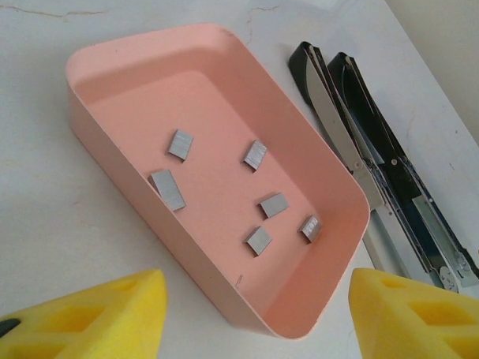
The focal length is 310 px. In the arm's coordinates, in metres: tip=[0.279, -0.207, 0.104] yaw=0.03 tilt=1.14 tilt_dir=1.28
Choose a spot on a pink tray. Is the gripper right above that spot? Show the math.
Pink tray: pixel (192, 79)
Where the gripper would land: (159, 320)
Gap right in the picture ≈ -0.006 m (as if seen from straight overhead; perspective puts the point's pixel right of the landing spot)
Gap up in the picture ≈ 0.169 m
Picture right, in the arm's axes = (cos(yaw), sin(yaw)) = (cos(0.03), sin(0.03)) = (1.000, 0.030)
Picture up, in the arm's axes = (-sin(yaw), cos(yaw)) = (-0.030, 1.000)
Move = gap right * picture right + gap up * picture up = -0.006 * (1.000, 0.030) + 0.169 * (-0.030, 1.000) = (-0.011, 0.169) m
Goal = tip + move = (0.279, -0.207) + (-0.011, 0.169) = (0.268, -0.038) m
Length of the move = sqrt((-0.011)^2 + 0.169^2) = 0.169 m
Lined up (within 0.02 m)? 0.169 >= 0.02, so no
